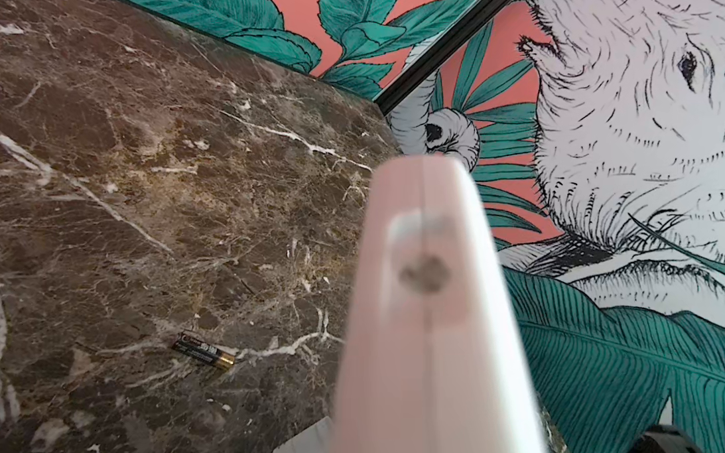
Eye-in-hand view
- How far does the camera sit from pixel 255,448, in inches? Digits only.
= 13.6
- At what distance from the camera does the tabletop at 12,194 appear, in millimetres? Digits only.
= 317
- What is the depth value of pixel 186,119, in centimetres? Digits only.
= 46.3
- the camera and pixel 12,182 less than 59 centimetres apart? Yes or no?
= yes
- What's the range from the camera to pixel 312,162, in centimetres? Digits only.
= 59.1
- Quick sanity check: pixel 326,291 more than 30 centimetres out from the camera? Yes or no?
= yes
